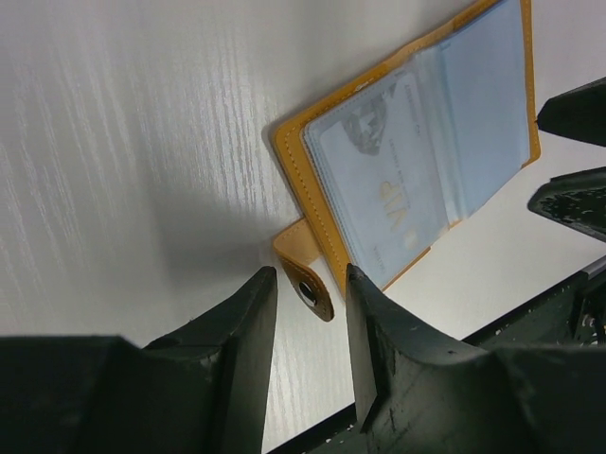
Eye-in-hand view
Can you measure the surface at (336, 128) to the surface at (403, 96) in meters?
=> 0.037 m
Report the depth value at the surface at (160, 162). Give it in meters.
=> 0.118 m
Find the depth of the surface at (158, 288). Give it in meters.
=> 0.131 m
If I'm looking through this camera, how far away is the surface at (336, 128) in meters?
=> 0.143 m
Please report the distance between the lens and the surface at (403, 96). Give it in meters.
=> 0.156 m
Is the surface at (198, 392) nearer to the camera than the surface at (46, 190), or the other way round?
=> the surface at (198, 392)
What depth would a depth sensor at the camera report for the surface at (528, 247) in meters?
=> 0.278 m
